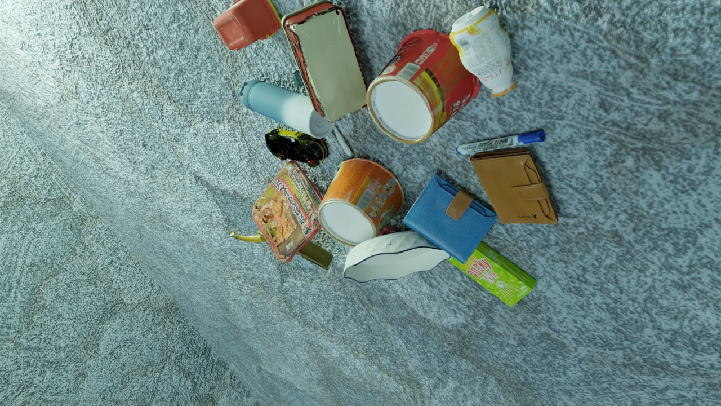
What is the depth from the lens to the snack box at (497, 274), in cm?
96.7
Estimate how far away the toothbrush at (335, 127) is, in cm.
96.5
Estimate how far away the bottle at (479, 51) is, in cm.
65.4
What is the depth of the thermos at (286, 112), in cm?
95.9
